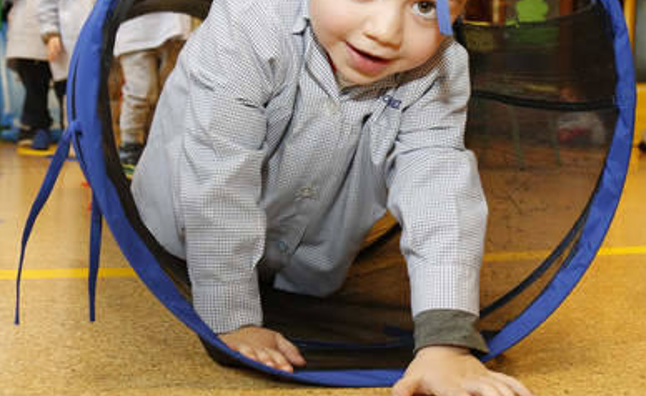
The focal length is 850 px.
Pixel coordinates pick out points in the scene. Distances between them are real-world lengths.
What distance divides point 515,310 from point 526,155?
0.88 ft

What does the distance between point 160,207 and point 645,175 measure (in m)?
3.05

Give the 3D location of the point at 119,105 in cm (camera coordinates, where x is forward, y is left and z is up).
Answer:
(245, 57, 26)

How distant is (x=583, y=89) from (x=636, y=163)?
3.59 meters

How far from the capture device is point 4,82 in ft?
16.4

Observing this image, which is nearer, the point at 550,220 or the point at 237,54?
the point at 237,54

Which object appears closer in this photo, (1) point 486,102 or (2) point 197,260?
(2) point 197,260

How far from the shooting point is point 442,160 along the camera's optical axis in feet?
3.29

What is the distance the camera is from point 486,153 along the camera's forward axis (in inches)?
52.3

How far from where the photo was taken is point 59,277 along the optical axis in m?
1.45

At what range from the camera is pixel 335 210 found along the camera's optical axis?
1.16 meters

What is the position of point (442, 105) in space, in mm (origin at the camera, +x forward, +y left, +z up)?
(1048, -149, 116)

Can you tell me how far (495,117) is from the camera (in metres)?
1.30

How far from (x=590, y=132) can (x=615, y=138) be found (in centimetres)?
10

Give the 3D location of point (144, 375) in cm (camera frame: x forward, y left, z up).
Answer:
(97, 19, -19)

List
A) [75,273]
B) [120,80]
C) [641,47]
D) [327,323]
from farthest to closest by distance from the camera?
1. [641,47]
2. [120,80]
3. [75,273]
4. [327,323]

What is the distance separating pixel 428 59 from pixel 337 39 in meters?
0.13

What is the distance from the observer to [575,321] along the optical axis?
47.7 inches

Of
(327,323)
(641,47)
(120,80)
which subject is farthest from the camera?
(641,47)

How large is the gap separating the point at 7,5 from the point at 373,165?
4257 millimetres

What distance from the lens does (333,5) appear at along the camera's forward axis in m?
0.92

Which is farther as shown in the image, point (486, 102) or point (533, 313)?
point (486, 102)

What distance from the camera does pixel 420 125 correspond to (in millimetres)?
1043
